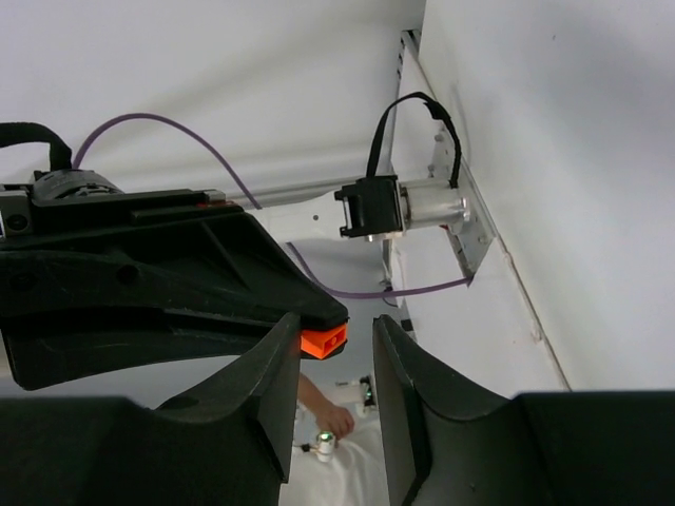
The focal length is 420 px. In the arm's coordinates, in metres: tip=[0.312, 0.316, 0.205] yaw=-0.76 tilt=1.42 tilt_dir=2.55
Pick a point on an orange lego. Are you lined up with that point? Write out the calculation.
Orange lego: pixel (324, 339)
Going straight down, the gripper lands at: (337, 318)
Error right in the picture ~ 0.006 m (as if seen from straight overhead; perspective puts the point's pixel left of the landing spot)
Error up in the picture ~ -0.004 m
Picture right, in the arm's axes = (cos(yaw), sin(yaw)) = (cos(-0.76), sin(-0.76)) = (0.725, -0.689)
Picture up, in the arm's axes = (-sin(yaw), cos(yaw)) = (0.689, 0.725)
Move = error right * picture right + error up * picture up = 0.006 * (0.725, -0.689) + (-0.004) * (0.689, 0.725) = (0.002, -0.007) m
Target = tip + move = (0.312, 0.316) + (0.002, -0.007) = (0.314, 0.309) m
Distance to move = sqrt(0.002**2 + (-0.007)**2) = 0.007 m
Lined up (within 0.02 m)? 0.007 < 0.02, so yes
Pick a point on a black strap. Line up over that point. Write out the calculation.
Black strap: pixel (457, 163)
Going straight down, the gripper lands at: (337, 318)
Error right in the picture ~ -0.286 m (as if seen from straight overhead; perspective puts the point's pixel right of the landing spot)
Error up in the picture ~ -0.244 m (as if seen from straight overhead; perspective puts the point's pixel above the landing spot)
Picture right, in the arm's axes = (cos(yaw), sin(yaw)) = (cos(-0.76), sin(-0.76)) = (0.725, -0.689)
Picture up, in the arm's axes = (-sin(yaw), cos(yaw)) = (0.689, 0.725)
Move = error right * picture right + error up * picture up = -0.286 * (0.725, -0.689) + (-0.244) * (0.689, 0.725) = (-0.375, 0.020) m
Target = tip + move = (0.312, 0.316) + (-0.375, 0.020) = (-0.063, 0.336) m
Distance to move = sqrt((-0.375)**2 + 0.020**2) = 0.376 m
Already lined up (within 0.02 m)? 0.376 >= 0.02, so no
